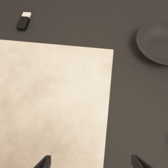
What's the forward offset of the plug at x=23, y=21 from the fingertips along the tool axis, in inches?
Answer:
10.6
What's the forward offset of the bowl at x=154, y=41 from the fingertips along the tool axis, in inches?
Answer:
8.6
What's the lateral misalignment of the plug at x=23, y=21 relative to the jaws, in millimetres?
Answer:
left by 140
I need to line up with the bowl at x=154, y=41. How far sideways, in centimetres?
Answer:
right by 15.0
